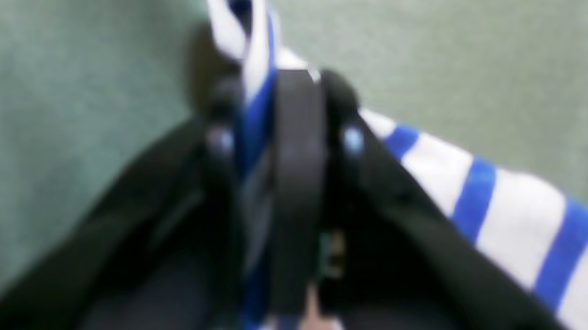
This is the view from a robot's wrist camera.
As far as I can tell, pixel x=23, y=59 is 11.6 centimetres from the camera.
From where the picture was taken, pixel x=228, y=11 is about 11.9 centimetres away.
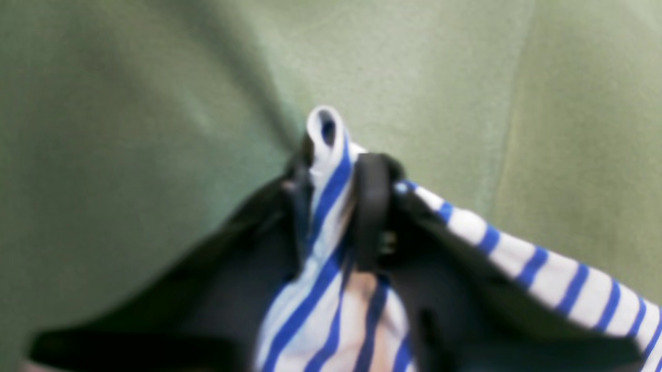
As far as I can tell, pixel x=72, y=259 is 10.9 centimetres from the camera.
From where the picture was taken, pixel x=521, y=260 is about 11.5 centimetres away.
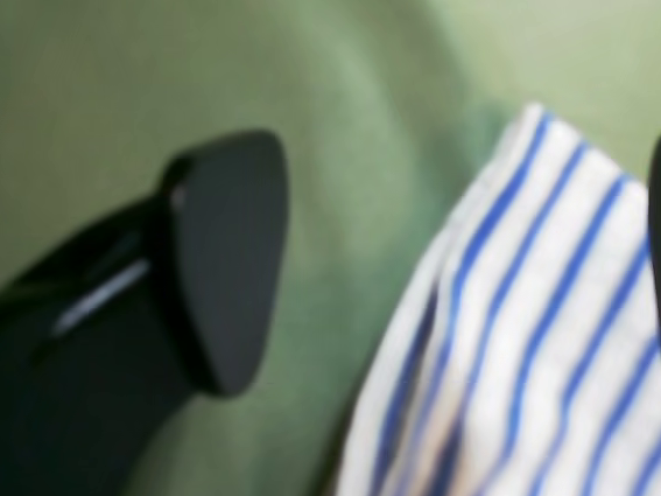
As far as I can tell, pixel x=225, y=297 is 9.2 centimetres from the camera.
From where the picture was taken, pixel x=40, y=337 is about 7.1 centimetres away.
